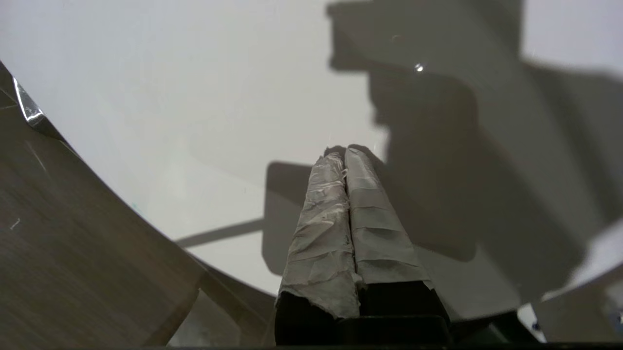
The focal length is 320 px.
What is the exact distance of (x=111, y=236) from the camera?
575 mm

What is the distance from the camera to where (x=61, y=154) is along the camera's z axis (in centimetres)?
58.5

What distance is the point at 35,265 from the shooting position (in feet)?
1.527

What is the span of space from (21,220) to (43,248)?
0.054 m

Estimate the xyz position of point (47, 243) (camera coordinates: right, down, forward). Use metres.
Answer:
(-0.417, 0.103, 0.491)

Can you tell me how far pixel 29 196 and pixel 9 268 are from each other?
4.79 inches

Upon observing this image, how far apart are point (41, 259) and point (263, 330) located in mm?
406

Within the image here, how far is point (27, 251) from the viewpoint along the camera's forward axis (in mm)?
467

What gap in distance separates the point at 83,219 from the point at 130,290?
152 millimetres

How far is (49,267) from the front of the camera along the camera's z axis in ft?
1.566

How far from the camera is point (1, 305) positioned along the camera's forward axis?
416mm

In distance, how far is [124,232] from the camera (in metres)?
0.599

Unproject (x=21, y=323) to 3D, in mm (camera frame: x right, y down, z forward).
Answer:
(-391, 197, 420)

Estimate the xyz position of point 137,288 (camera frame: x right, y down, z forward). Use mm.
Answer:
(-313, 199, 558)

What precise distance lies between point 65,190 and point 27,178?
5.4 centimetres

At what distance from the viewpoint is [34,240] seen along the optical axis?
0.481m

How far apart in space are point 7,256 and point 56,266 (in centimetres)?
5.9

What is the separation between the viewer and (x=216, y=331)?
564mm
